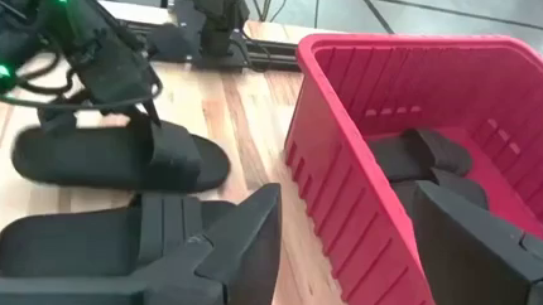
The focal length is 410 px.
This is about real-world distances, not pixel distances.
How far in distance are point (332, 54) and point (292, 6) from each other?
2.526 metres

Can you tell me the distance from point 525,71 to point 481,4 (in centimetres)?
410.8

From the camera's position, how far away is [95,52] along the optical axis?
0.435 m

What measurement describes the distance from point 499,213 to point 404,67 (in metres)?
0.296

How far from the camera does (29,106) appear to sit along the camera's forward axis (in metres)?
0.448

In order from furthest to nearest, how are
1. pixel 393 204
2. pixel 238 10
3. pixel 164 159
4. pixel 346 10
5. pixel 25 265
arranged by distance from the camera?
pixel 346 10 → pixel 238 10 → pixel 164 159 → pixel 25 265 → pixel 393 204

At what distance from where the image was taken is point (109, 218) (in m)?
0.489

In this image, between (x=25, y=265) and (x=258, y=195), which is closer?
(x=258, y=195)

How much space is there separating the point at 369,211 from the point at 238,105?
0.361 metres

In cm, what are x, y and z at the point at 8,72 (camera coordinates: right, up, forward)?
(-24.0, 7.4, 39.2)

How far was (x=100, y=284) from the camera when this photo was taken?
3.8 cm

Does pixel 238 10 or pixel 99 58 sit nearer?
pixel 99 58

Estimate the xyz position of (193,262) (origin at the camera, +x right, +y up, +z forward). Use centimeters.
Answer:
(-1.2, -1.7, 6.6)

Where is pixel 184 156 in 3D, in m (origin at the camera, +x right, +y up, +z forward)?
(-0.108, -0.005, 0.532)

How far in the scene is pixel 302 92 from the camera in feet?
1.826

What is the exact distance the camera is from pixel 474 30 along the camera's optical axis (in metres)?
3.551

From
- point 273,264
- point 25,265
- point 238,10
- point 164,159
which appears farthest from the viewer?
point 238,10

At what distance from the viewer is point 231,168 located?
621 mm

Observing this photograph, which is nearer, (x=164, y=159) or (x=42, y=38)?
(x=42, y=38)

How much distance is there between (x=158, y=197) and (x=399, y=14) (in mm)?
3337

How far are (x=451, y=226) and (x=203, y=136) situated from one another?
0.588 m

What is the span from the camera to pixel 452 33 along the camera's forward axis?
11.068ft

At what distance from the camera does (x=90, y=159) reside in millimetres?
500
